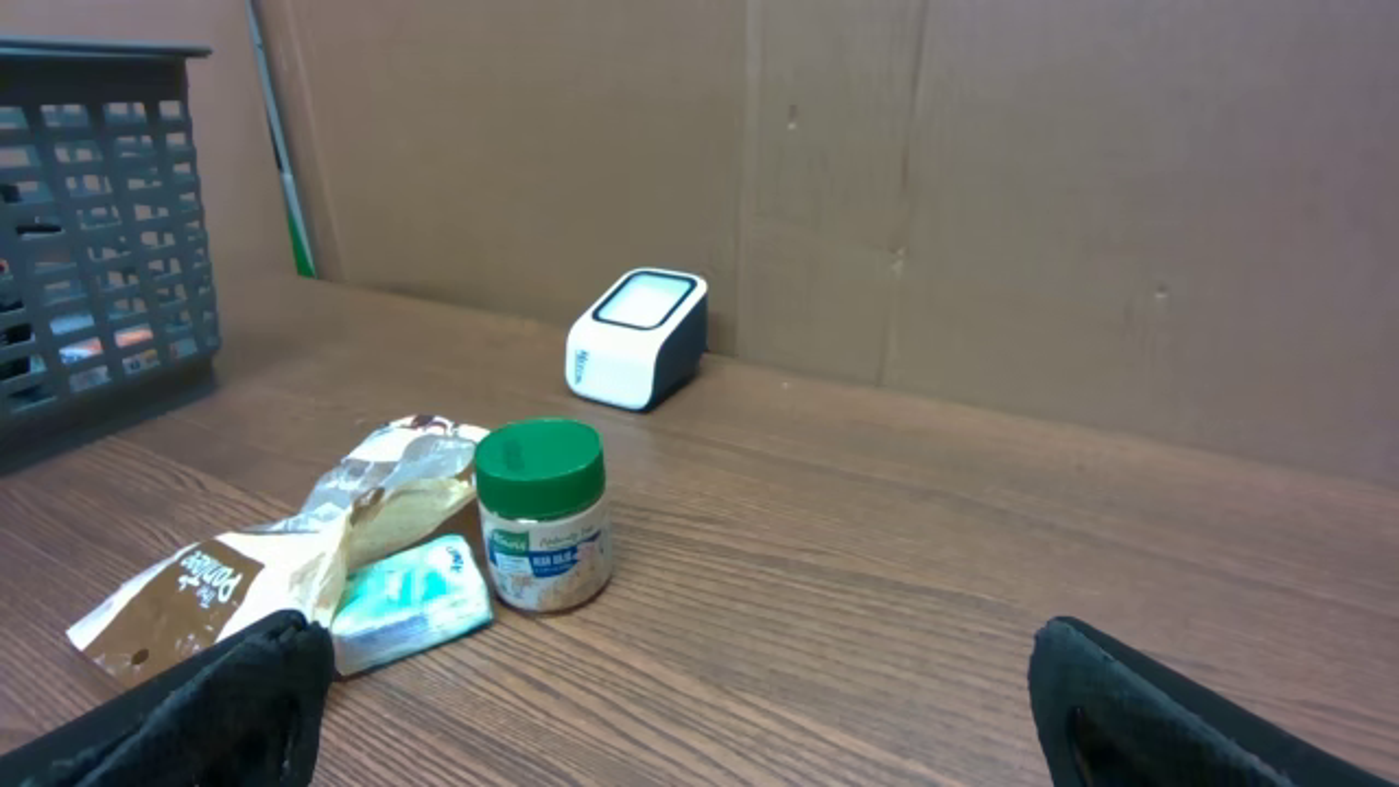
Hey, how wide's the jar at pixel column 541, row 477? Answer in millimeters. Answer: 62 millimeters
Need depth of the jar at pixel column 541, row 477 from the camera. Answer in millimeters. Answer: 341 millimeters
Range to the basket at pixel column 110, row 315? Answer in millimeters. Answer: 537 millimeters
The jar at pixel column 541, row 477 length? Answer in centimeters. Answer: 10.1 centimeters
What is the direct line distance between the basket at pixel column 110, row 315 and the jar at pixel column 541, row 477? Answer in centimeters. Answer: 43.2 centimeters
